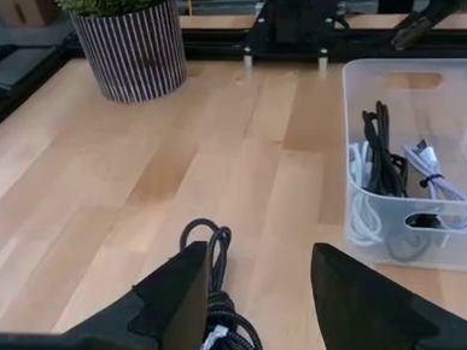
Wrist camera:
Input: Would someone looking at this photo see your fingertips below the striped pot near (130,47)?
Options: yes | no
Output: yes
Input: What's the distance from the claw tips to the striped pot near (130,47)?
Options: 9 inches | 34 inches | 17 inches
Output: 17 inches
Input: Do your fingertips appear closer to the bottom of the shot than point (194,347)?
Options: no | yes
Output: no
